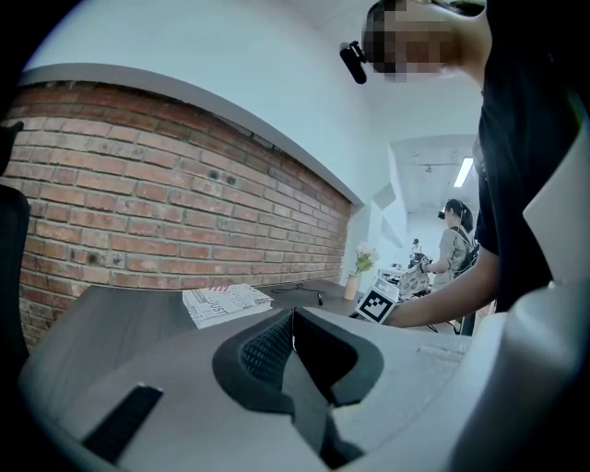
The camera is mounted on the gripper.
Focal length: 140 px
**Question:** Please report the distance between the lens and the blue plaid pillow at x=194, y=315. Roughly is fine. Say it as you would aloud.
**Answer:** not visible

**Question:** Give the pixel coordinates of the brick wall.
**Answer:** x=185, y=204

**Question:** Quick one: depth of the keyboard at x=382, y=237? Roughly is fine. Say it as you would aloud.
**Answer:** no keyboard in this image

